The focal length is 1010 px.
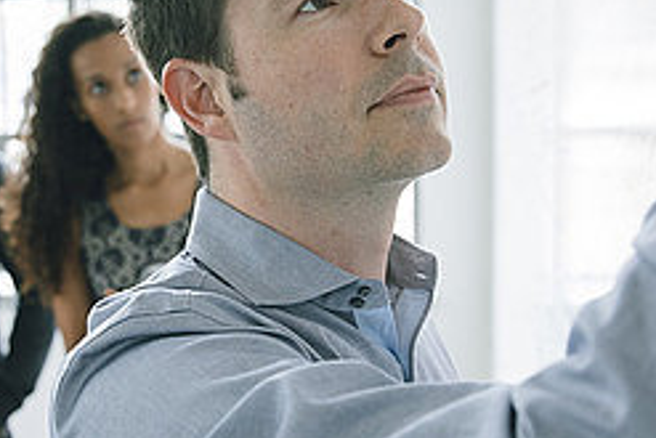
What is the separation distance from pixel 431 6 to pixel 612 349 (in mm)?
3502

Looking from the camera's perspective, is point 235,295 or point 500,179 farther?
point 500,179

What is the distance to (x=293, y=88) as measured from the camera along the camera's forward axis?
2.61 feet

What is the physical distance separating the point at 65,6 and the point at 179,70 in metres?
3.59

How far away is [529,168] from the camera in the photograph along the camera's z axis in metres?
2.38

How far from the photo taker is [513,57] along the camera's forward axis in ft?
9.15

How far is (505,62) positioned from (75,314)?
158 cm

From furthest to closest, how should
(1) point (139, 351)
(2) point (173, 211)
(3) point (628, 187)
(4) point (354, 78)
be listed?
1. (2) point (173, 211)
2. (3) point (628, 187)
3. (4) point (354, 78)
4. (1) point (139, 351)

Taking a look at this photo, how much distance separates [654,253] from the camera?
17.9 inches

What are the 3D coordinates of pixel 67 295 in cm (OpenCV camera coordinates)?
(-58, 17, 221)

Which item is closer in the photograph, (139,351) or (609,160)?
(139,351)

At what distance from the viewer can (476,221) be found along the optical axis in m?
3.89

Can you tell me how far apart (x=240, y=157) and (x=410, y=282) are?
24 centimetres

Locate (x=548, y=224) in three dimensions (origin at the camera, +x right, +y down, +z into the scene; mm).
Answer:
(404, 8, 1922)

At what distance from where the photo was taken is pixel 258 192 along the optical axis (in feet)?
2.86

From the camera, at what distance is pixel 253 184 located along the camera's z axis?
0.88 meters

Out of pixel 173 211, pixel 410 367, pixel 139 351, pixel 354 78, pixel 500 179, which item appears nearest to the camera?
pixel 139 351

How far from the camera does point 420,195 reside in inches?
156

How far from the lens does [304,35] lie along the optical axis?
0.79 metres

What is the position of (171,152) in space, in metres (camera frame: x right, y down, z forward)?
(-0.36, -0.15, 2.25)

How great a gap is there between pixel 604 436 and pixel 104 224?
5.99 feet

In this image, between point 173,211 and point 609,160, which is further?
point 173,211

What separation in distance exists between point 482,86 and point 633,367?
347cm
